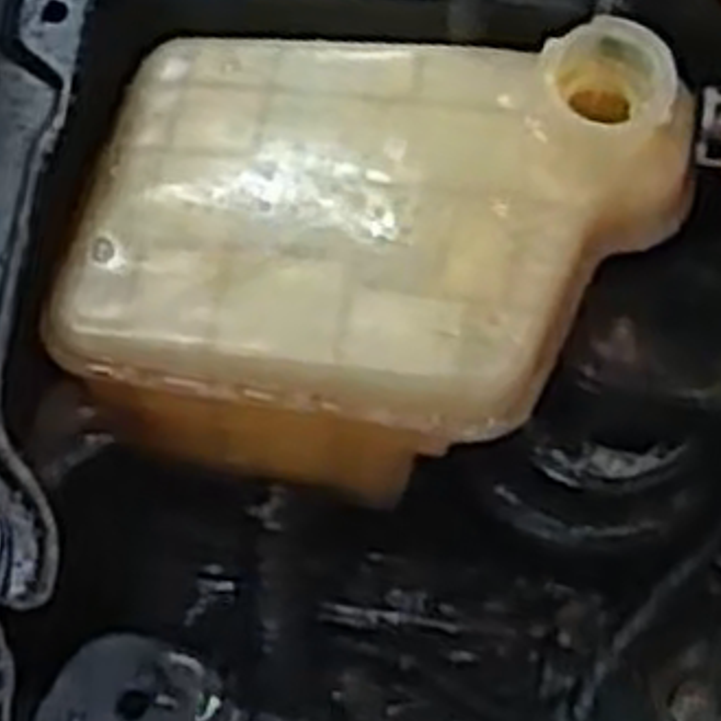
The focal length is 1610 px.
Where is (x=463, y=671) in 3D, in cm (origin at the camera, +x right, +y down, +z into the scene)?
(4.2, 12.6, 66.5)

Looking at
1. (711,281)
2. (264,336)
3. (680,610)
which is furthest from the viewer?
(680,610)

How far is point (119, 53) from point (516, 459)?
0.197 m

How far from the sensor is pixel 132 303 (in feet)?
1.576

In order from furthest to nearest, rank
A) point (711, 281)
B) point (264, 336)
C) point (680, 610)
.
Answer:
point (680, 610) > point (711, 281) > point (264, 336)

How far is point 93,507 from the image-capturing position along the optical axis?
26.59 inches

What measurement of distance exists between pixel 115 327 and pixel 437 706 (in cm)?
25.7

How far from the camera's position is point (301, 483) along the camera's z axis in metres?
0.560

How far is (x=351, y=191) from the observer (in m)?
0.485

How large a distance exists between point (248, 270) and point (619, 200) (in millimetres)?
113

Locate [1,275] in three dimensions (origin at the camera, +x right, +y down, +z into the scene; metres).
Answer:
(-0.105, -0.025, 0.471)

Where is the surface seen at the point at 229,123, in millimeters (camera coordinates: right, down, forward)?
(-41, -74, 502)

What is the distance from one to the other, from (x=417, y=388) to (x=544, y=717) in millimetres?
217

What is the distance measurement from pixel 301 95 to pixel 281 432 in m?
0.107

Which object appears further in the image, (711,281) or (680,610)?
(680,610)

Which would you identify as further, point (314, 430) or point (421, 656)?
point (421, 656)

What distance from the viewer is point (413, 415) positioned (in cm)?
47.4

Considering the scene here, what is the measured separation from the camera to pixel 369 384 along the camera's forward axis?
0.469 meters

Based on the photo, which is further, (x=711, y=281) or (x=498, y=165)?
(x=711, y=281)

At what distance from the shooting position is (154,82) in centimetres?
50.9

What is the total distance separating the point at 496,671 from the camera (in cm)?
66.7

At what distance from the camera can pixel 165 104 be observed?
0.507 meters

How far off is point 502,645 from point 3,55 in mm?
326
